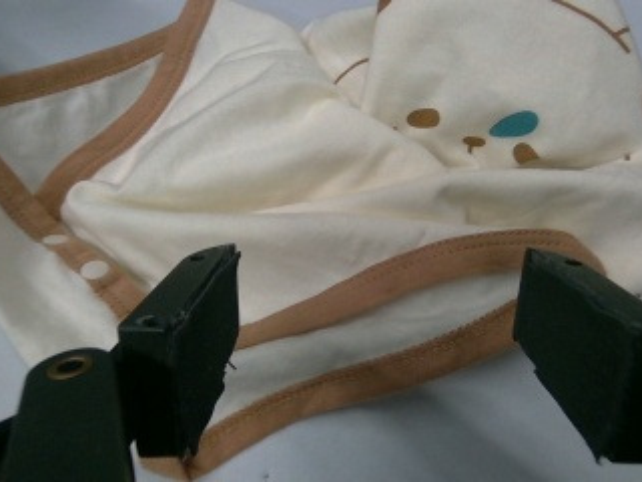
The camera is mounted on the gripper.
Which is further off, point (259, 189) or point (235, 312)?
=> point (259, 189)
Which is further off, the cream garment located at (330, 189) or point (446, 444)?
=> cream garment located at (330, 189)
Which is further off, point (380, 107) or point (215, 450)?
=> point (380, 107)
